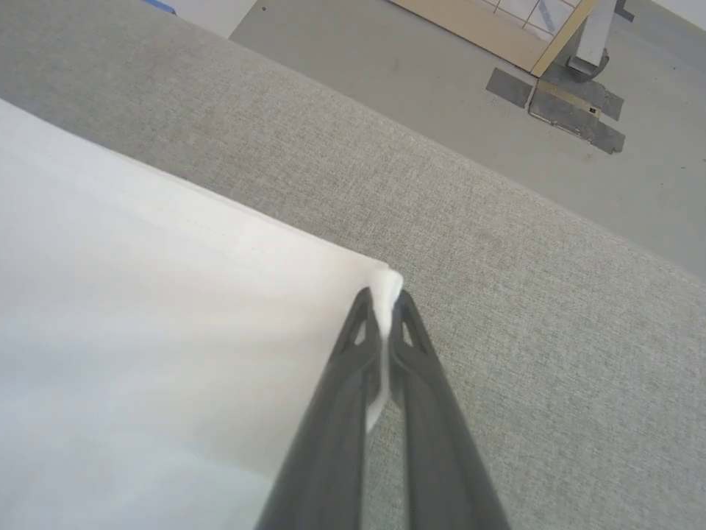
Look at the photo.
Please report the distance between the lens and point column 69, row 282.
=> Approx. 12.5 centimeters
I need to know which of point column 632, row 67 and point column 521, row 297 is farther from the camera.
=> Point column 632, row 67
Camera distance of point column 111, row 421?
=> Approx. 11.3 centimeters
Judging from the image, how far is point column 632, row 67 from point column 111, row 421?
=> Approx. 81.7 centimeters
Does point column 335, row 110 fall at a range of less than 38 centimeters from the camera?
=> Yes
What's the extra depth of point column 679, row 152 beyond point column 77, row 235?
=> Approx. 40.9 centimeters
